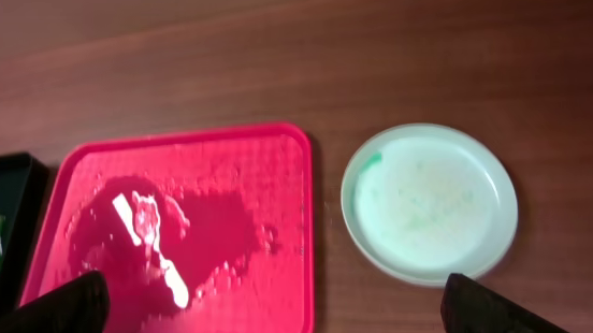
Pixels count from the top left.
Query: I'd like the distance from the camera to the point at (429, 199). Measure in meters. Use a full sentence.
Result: The image puts the point at (429, 199) at a depth of 0.422 m.
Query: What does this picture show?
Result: It shows a pink tray and a round whitish dish side by side on a brown wooden surface, seen from above a gripper.
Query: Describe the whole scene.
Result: A bright pink tray with a wet-looking dark patch and glare on its surface sits on a dark brown wooden table. To its right is a round, pale white dish with faint green marks, and part of a black object shows at the left edge. Two dark gripper fingers poke in at the bottom of the picture.
